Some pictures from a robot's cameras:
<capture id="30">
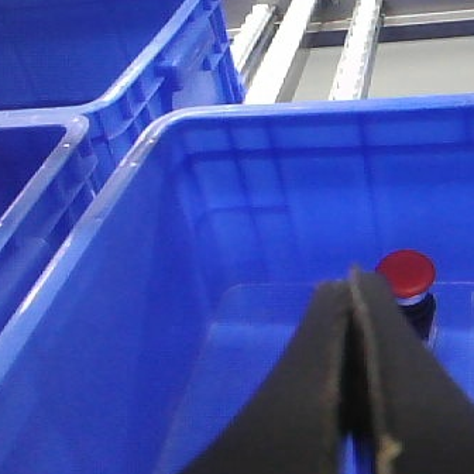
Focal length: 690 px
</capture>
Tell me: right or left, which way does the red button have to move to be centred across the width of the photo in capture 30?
left
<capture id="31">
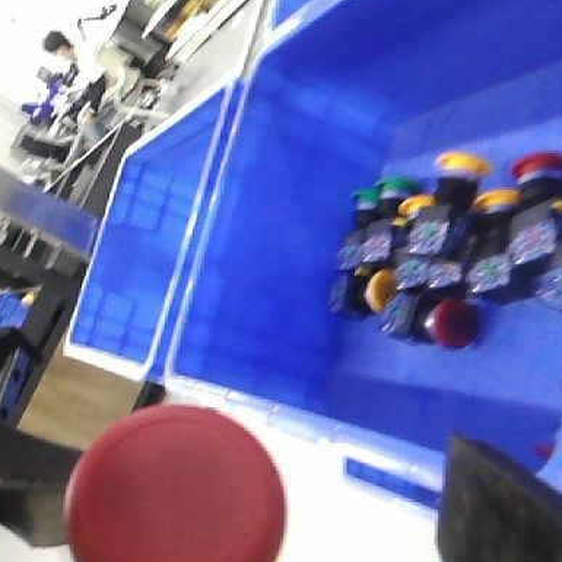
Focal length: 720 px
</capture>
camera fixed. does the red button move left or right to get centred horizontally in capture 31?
right
